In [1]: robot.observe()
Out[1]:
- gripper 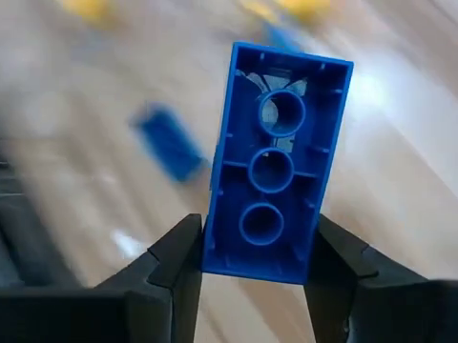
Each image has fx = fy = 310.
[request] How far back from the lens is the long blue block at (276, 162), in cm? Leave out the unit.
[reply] 8.3
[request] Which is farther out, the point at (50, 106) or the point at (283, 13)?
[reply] point at (50, 106)
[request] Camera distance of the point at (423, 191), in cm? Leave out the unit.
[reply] 23.2
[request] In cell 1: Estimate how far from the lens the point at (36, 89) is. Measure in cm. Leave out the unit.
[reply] 32.2
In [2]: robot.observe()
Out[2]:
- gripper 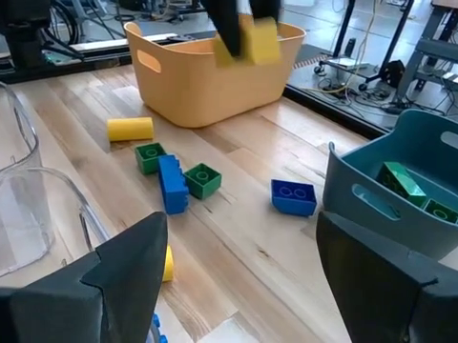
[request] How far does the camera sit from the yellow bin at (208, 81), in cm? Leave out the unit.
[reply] 41.5
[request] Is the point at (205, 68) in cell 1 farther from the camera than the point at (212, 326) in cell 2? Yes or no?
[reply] Yes
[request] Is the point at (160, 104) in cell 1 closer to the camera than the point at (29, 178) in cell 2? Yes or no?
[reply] No
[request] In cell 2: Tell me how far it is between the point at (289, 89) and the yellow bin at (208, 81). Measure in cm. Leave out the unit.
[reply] 22.2
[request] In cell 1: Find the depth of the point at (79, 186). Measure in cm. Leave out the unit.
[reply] 30.5
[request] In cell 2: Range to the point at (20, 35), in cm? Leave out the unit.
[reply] 50.5
